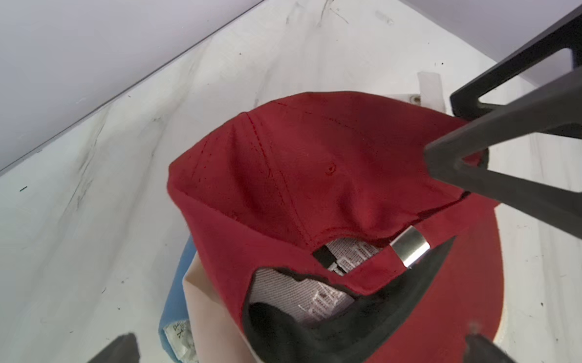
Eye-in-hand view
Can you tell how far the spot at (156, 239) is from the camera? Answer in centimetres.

Somewhere near 30.4 cm.

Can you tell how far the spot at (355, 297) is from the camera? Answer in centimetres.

Somewhere near 20.5 cm.

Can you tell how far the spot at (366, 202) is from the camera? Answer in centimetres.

Somewhere near 22.3 cm.

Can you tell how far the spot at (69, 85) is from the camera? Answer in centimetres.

Somewhere near 33.8 cm.

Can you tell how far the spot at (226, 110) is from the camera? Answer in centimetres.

Somewhere near 37.6 cm.

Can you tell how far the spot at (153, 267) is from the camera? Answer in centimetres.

Somewhere near 29.4 cm.

